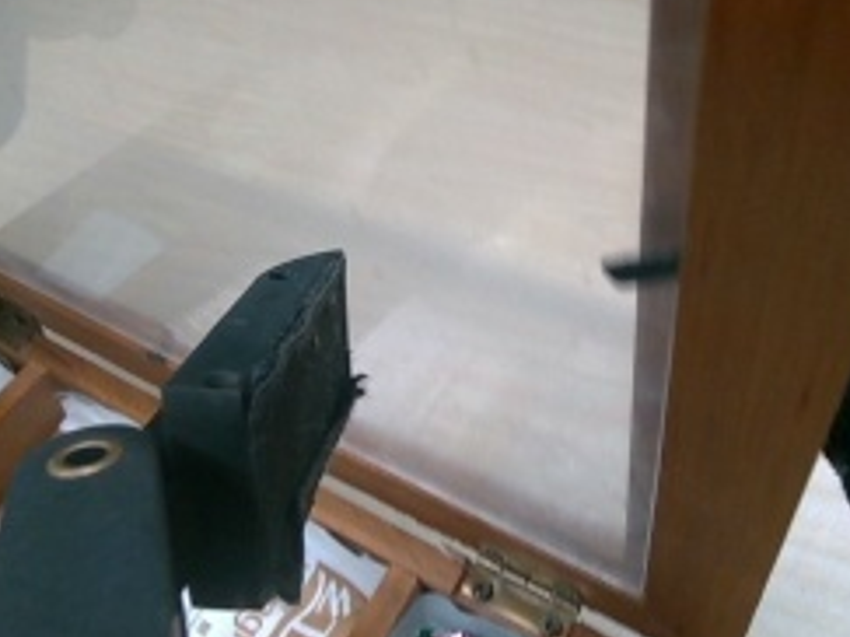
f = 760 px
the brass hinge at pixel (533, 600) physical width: 0.01 meters
